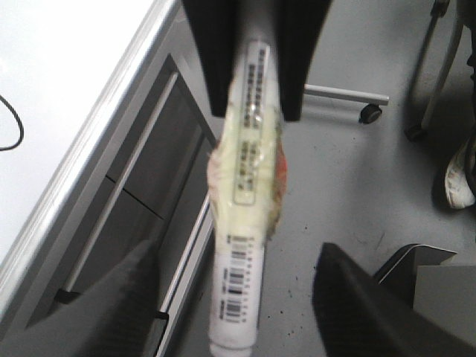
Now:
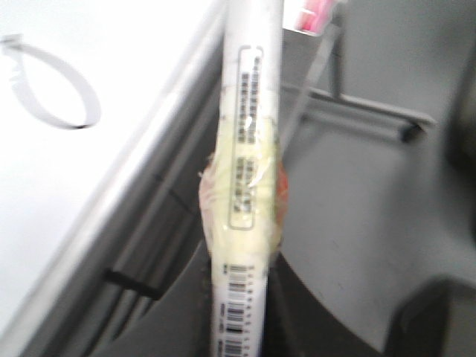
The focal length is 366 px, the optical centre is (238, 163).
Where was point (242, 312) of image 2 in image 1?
moved
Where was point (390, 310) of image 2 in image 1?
hidden
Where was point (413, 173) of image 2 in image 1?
[375, 151]
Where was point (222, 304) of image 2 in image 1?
moved
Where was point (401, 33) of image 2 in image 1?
[355, 16]
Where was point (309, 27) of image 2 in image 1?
hidden
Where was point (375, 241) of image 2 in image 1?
[344, 220]
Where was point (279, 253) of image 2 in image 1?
on the gripper
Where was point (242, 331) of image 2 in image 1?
moved
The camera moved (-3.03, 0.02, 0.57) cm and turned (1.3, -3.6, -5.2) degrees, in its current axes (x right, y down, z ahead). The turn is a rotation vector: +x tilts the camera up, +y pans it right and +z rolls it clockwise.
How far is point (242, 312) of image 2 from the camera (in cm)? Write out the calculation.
In image 1: it moved, so can't triangulate
Estimated depth ≈ 8.8 cm
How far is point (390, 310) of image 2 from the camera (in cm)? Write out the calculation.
In image 1: hidden, so can't triangulate
Estimated depth ≈ 92.1 cm
